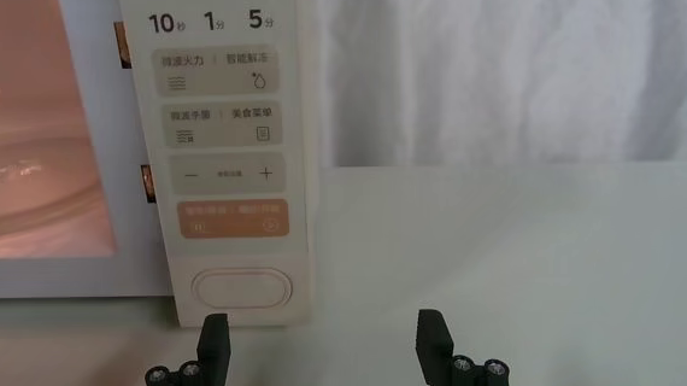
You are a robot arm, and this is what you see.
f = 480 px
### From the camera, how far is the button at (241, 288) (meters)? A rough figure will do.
It's roughly 0.27 m from the lens.

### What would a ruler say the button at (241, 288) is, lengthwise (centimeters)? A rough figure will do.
I'd guess 6 cm.

